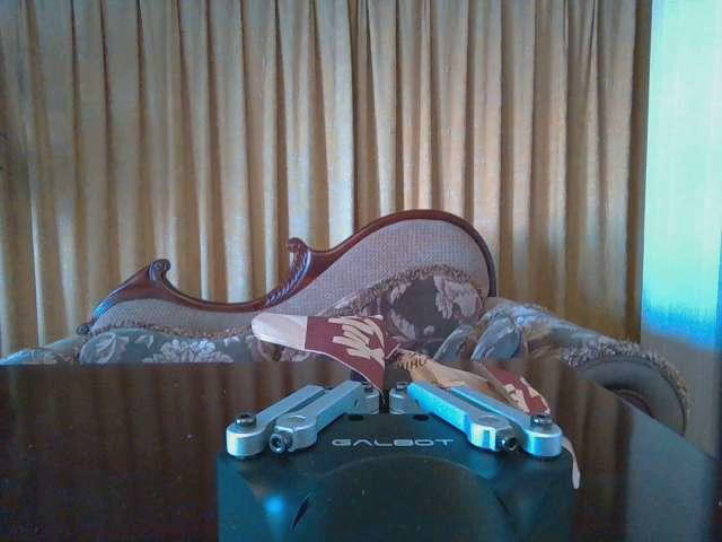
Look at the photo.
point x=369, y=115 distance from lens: 2.29 meters
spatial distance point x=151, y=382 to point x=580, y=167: 2.40 meters
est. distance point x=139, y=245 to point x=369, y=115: 1.38 meters
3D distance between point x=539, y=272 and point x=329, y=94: 1.45 meters
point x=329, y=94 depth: 2.25 meters
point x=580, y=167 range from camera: 2.33 meters
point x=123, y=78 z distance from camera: 2.23 meters
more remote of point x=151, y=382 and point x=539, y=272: point x=539, y=272
